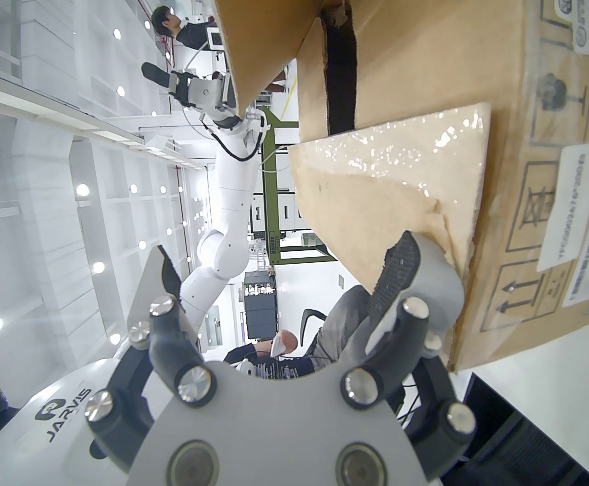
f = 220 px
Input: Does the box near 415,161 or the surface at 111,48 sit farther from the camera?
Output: The surface at 111,48
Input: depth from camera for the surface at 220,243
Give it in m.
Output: About 0.52 m
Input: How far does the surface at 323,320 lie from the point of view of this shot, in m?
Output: About 1.05 m
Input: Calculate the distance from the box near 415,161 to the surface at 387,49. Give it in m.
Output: About 0.06 m
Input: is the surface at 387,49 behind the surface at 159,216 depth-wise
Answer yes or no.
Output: No
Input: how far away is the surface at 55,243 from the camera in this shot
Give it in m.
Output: About 3.60 m
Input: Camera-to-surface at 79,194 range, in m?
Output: About 4.03 m
